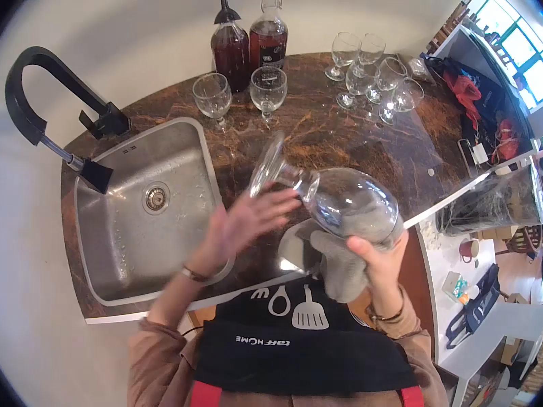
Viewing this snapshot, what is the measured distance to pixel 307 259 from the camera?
435 millimetres

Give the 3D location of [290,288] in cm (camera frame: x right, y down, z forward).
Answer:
(3.1, 13.9, 32.2)

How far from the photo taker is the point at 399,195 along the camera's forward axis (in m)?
0.485

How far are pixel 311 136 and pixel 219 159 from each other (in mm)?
231

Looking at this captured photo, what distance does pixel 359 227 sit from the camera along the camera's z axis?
0.191 metres

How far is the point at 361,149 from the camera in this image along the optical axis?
1.646 feet

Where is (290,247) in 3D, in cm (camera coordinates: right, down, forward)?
(3.8, 9.0, 42.6)

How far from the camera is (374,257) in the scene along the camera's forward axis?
0.656 feet

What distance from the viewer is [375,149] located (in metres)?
0.505

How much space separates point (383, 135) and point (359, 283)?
0.453 metres

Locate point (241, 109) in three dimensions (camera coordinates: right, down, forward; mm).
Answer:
(-81, -245, 507)

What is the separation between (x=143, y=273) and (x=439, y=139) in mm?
1088

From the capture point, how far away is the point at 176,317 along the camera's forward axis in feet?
0.933

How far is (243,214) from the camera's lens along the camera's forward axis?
277 millimetres

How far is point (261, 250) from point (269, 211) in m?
0.171

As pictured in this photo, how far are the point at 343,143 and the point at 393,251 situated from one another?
1.188 ft

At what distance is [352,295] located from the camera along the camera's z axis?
9.71 inches
